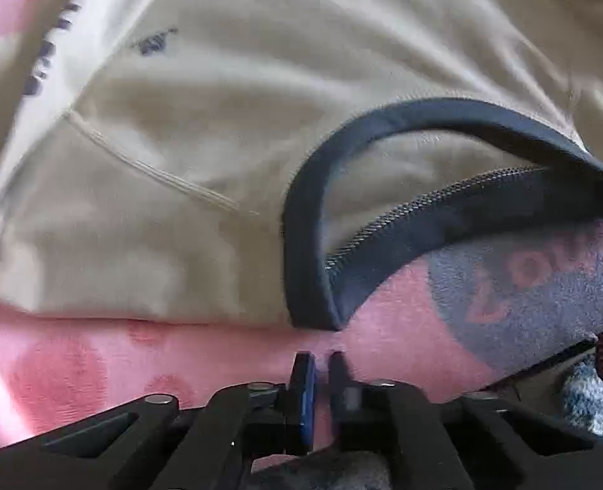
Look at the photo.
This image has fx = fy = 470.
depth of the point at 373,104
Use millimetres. 232 millimetres.
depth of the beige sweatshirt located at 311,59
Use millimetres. 251 millimetres.
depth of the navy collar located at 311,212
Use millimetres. 185 millimetres.
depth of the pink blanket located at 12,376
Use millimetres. 179 millimetres.
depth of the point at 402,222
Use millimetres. 186 millimetres.
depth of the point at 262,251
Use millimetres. 194 millimetres.
